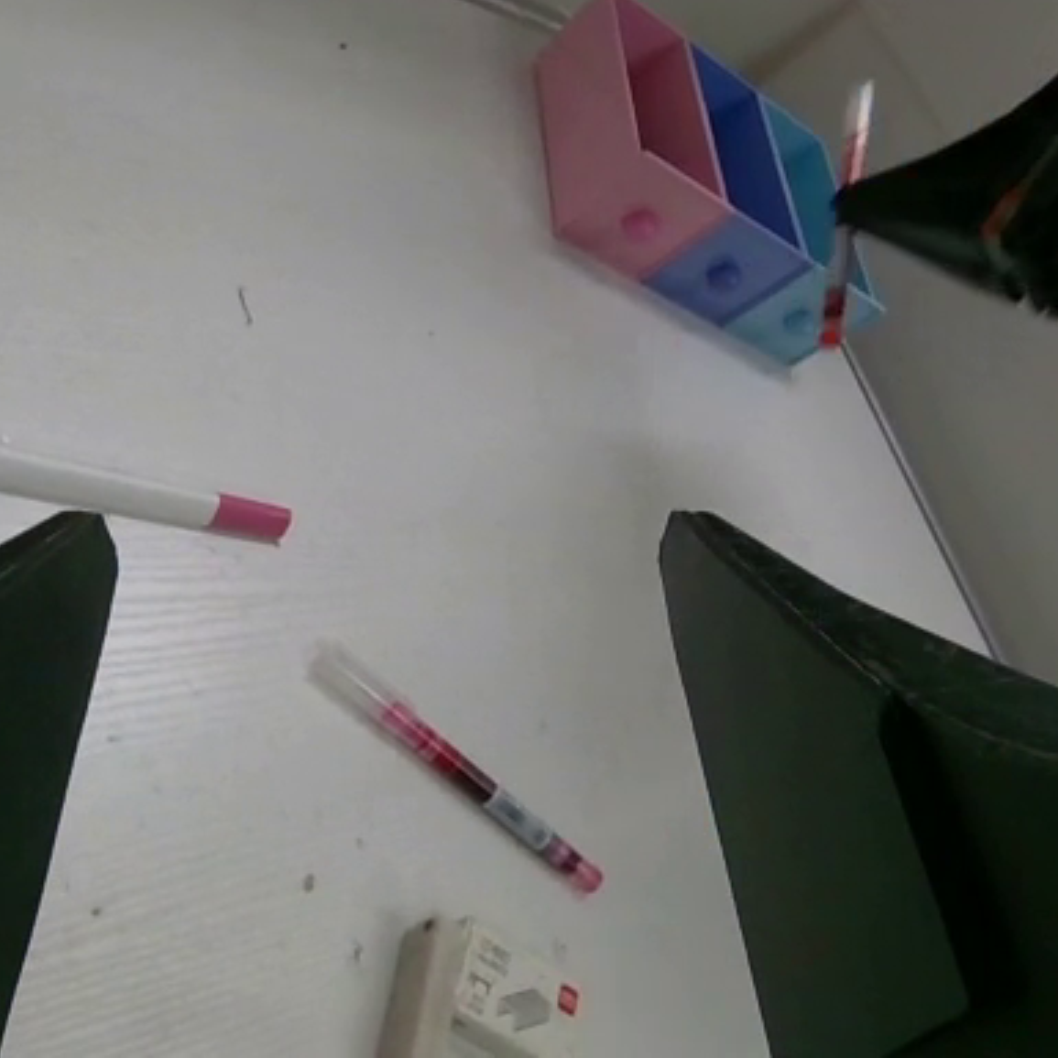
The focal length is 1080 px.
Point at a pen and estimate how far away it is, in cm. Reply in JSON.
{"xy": [342, 674], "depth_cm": 38.4}
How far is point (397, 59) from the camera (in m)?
0.61
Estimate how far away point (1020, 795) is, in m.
0.07
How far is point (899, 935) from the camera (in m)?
0.08
